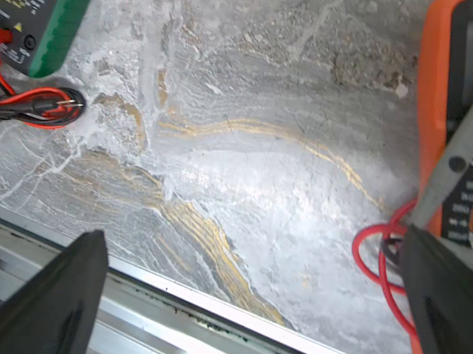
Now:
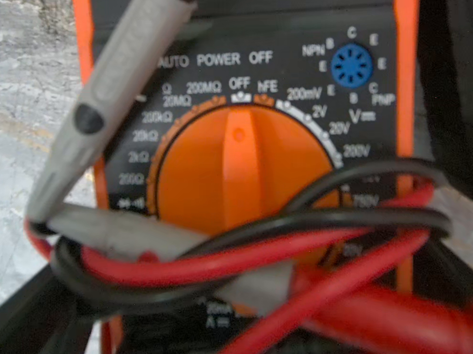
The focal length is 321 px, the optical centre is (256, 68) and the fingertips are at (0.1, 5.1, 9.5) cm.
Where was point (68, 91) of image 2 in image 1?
[344, 122]
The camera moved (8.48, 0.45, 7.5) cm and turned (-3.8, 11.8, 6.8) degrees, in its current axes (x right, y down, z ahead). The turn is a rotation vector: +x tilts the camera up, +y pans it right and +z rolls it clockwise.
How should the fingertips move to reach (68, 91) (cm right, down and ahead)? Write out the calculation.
Match in image 1: (344, 122)
Lens distortion: small
Without the rotation = (344, 122) rotated by (3.8, -11.8, -6.8) degrees = (280, 92)
Shift in x = 280 - 68 = 212 px
Pixels from centre = 280 - 256 = 24 px
Depth = (focal length * move right - pixels from centre * move ahead) / shift = (321 * 8.48 - 24 * 7.5) / 212 = (2722.08 - 180) / 212 = 2542.08 / 212 = 12.0 cm
Right of the camera = (x - centre x) * depth / focal length = (68 - 256) * 12.0 / 321 = -7.0 cm
Down from the camera = (y - centre y) * depth / focal length = (91 - 68) * 12.0 / 321 = 0.9 cm
Offset = (right, down, depth) - fingertips = (-7.0, 0.9, 12.0) - (0.1, 5.1, 9.5) = (-7.1, -4.2, 2.5) cm
Between the fingers? no
